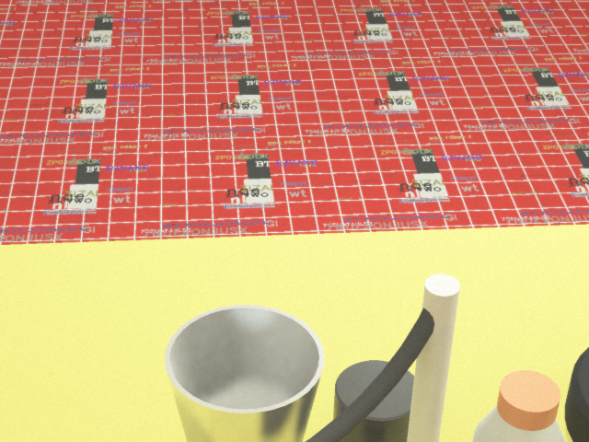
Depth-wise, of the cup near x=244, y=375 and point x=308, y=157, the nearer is the cup near x=244, y=375.
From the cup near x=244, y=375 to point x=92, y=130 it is 5.3 feet.
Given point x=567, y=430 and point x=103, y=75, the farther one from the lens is point x=103, y=75.
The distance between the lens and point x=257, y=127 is 7.4 feet.
